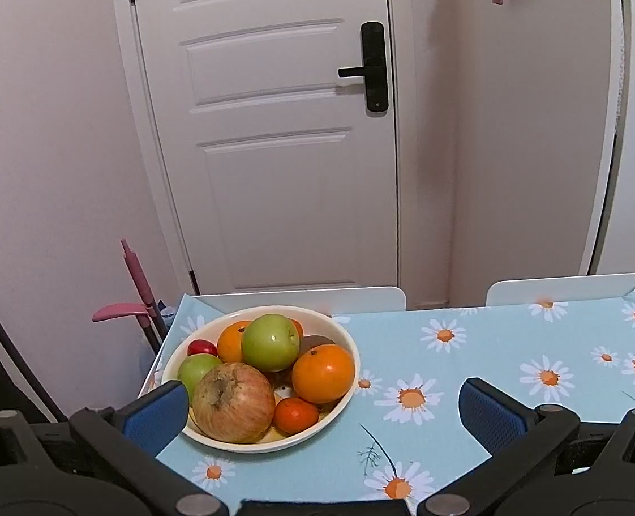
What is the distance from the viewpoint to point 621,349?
409 millimetres

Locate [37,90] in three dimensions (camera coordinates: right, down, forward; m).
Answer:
(-0.656, -0.405, 0.778)

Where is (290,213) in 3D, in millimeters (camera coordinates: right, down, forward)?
(-92, -150, 1434)

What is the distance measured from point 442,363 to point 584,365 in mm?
172

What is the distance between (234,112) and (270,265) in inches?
22.48

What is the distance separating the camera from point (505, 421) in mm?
100

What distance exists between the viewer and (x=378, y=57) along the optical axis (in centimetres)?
114.3

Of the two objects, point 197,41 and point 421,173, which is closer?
point 197,41

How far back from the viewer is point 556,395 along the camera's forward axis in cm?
37.2

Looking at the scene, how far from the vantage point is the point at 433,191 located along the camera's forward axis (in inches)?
53.67

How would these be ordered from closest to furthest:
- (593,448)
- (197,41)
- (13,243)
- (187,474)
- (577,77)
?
(593,448) < (187,474) < (577,77) < (13,243) < (197,41)

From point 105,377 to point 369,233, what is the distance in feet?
3.173

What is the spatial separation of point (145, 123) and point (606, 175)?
1.298 m

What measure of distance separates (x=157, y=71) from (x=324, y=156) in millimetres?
618

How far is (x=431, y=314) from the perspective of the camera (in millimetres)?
508

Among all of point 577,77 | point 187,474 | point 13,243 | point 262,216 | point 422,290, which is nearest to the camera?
point 187,474

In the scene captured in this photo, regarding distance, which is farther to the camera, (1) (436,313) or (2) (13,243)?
(2) (13,243)

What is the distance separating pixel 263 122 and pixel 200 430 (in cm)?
109.0

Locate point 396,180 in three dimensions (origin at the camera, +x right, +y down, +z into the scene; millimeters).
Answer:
(257, -254, 1354)

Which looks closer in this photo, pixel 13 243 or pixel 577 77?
pixel 577 77

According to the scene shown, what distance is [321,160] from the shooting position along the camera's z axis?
4.378ft

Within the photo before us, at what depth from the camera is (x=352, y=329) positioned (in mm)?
501

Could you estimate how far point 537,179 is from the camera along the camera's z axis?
0.702 m
